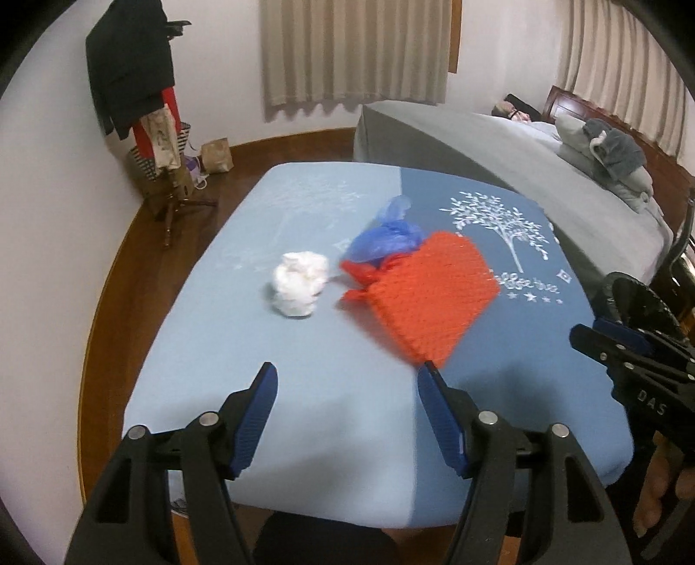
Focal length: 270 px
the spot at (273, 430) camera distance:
7.6 in
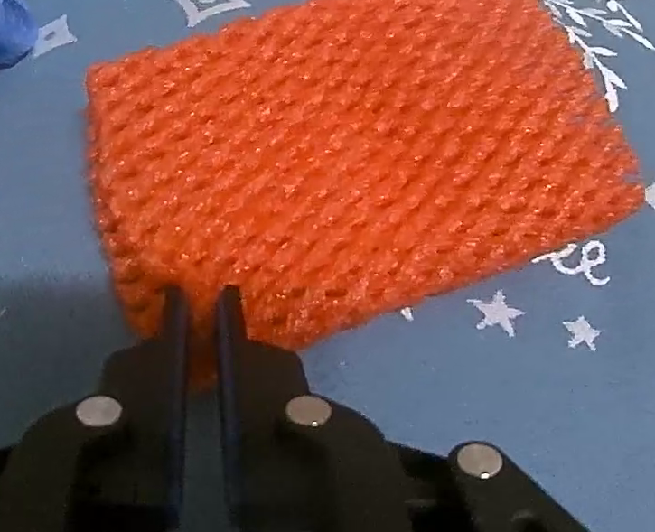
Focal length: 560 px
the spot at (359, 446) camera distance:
2.9 in
